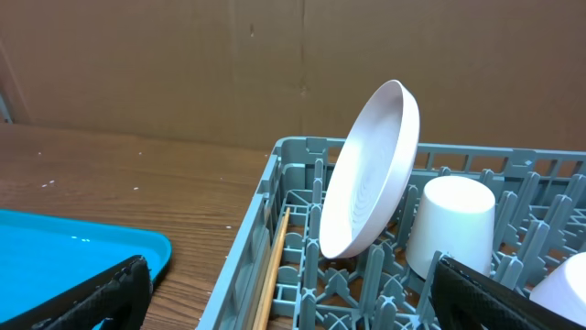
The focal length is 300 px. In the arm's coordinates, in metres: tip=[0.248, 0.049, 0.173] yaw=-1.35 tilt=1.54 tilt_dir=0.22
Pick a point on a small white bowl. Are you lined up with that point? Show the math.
Small white bowl: at (558, 293)
Spot straight below the gripper: below the image
Gap right in the image ≈ 0.200 m
Gap up in the image ≈ 0.085 m
Image right, in the arm's axes = (cos(yaw), sin(yaw)) = (cos(-1.35), sin(-1.35)) = (0.219, -0.976)
Image up, in the arm's axes = (-sin(yaw), cos(yaw)) = (0.976, 0.219)
Move = gap right · image right + gap up · image up = 0.200 · (0.219, -0.976) + 0.085 · (0.976, 0.219) = (0.127, -0.177) m
Target = tip + move = (0.248, 0.049) + (0.127, -0.177) = (0.375, -0.128) m
Distance to move = √(0.127² + (-0.177)²) = 0.218 m
Lined up (within 0.02 m)? 0.218 ≥ 0.02, so no
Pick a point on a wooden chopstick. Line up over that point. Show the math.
Wooden chopstick: at (265, 301)
Spot straight below the gripper: below the image
Gap right in the image ≈ -0.021 m
Gap up in the image ≈ 0.109 m
Image right, in the arm's axes = (cos(yaw), sin(yaw)) = (cos(-1.35), sin(-1.35)) = (0.219, -0.976)
Image up, in the arm's axes = (-sin(yaw), cos(yaw)) = (0.976, 0.219)
Move = gap right · image right + gap up · image up = -0.021 · (0.219, -0.976) + 0.109 · (0.976, 0.219) = (0.102, 0.044) m
Target = tip + move = (0.248, 0.049) + (0.102, 0.044) = (0.350, 0.093) m
Distance to move = √(0.102² + 0.044²) = 0.111 m
Lined up before the move (within 0.02 m)? 0.111 ≥ 0.02, so no
